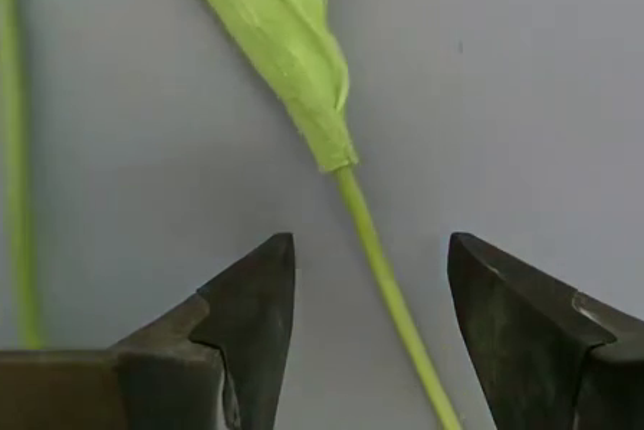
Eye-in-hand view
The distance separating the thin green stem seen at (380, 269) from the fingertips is 10 mm.
